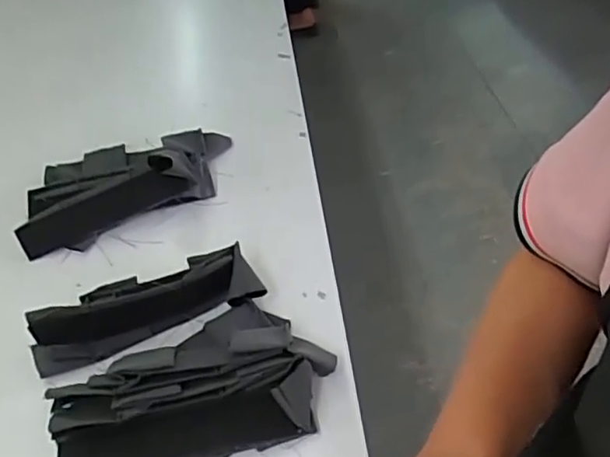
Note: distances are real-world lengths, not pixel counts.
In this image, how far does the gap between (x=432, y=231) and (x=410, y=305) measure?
0.857 ft

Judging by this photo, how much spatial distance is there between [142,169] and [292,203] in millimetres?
176

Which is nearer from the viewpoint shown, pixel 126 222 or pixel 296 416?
pixel 296 416

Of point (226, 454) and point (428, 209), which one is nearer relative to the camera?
point (226, 454)

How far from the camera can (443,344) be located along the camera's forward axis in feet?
4.680

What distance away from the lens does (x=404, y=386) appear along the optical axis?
4.442 ft

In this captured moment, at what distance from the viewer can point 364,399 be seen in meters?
1.320

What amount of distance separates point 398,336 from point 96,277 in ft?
3.057

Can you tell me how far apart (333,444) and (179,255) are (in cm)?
29.2

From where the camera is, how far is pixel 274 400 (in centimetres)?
48.0

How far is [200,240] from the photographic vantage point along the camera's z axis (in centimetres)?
68.0

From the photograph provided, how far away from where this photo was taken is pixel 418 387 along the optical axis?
1363 millimetres

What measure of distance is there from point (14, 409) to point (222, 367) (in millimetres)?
189

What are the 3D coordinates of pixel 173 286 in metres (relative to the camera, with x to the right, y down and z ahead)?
(-0.117, 0.052, 0.534)

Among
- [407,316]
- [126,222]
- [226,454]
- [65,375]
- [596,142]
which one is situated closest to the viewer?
[596,142]

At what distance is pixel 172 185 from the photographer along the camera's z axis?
0.671m

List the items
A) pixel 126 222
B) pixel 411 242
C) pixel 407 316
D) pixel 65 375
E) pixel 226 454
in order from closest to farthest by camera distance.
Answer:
pixel 226 454, pixel 65 375, pixel 126 222, pixel 407 316, pixel 411 242

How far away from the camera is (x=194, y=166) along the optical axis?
0.688 metres

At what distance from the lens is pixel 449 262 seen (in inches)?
63.06

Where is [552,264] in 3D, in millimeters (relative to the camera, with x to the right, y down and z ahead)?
(150, 22, 361)

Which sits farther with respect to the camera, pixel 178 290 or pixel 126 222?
pixel 126 222

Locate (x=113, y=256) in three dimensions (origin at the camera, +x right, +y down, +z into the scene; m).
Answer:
(-0.207, 0.031, 0.648)

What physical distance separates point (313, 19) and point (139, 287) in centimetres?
222.4
